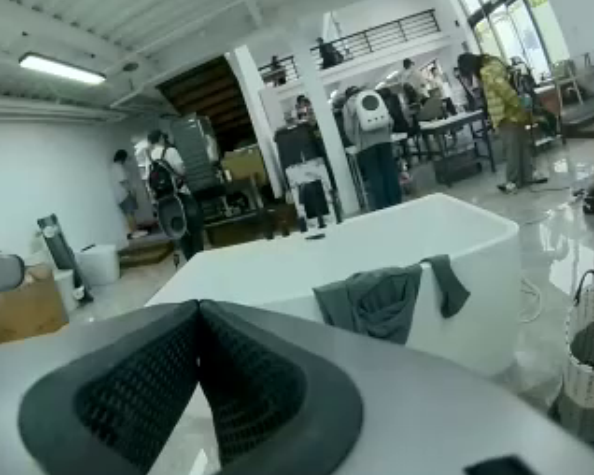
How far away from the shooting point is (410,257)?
1601 millimetres

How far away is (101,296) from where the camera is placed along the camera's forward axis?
2.85 meters

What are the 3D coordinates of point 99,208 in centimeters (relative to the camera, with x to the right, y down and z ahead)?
(-303.0, -32.6, 366.1)

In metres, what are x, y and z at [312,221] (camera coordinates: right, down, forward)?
(0.189, -0.183, 3.423)

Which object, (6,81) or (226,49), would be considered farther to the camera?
(226,49)

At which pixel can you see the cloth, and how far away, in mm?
(372, 302), 982 mm

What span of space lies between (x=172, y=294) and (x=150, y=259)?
9.147 feet

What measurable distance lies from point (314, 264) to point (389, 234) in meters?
0.43

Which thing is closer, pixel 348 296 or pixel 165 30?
pixel 348 296

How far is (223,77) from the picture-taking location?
3968 millimetres

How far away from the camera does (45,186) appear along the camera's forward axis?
2638 mm

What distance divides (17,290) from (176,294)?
1.78 meters

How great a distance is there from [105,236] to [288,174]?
298.4 centimetres

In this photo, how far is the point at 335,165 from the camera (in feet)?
11.93

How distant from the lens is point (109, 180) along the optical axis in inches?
154.81

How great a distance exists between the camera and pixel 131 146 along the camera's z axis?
4.57 metres

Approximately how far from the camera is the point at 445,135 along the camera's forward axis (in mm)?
3522

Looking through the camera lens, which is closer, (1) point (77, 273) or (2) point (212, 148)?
(1) point (77, 273)
